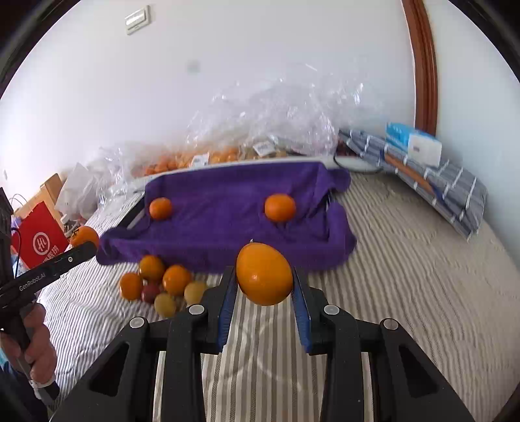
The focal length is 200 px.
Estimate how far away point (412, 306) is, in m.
0.144
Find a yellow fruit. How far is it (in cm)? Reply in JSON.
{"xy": [264, 274], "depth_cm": 10.1}
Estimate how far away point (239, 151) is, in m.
0.439
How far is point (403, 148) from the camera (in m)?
0.313
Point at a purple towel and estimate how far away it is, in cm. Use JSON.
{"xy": [219, 214], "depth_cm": 29.6}
